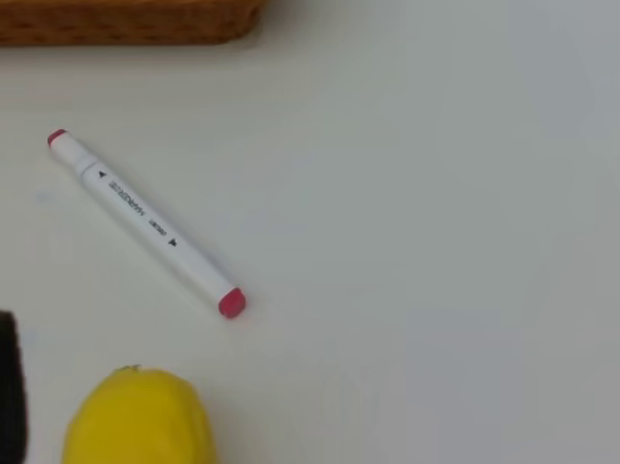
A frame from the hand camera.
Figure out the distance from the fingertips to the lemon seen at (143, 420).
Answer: Looks like 24.1 cm.
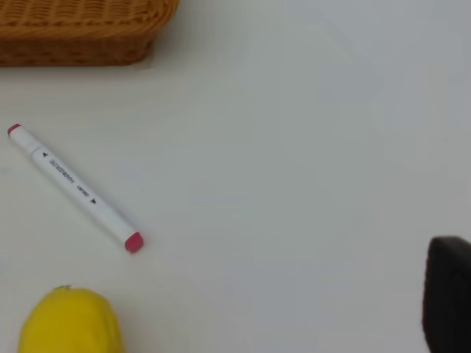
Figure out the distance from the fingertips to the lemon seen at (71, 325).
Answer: Looks like 24.1 cm.
